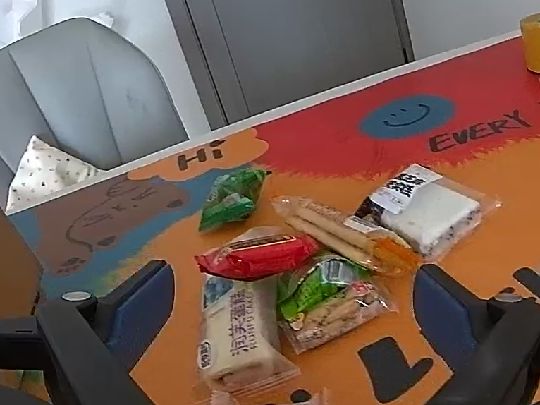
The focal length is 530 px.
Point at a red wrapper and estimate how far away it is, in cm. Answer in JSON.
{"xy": [257, 255], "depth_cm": 28.8}
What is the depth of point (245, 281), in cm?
29.0
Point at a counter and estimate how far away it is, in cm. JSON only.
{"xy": [521, 264], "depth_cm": 28.1}
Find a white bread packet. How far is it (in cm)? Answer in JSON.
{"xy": [240, 339], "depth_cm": 25.5}
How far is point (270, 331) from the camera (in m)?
0.263
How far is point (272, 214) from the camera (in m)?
0.412
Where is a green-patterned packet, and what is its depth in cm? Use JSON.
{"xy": [328, 306], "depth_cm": 27.6}
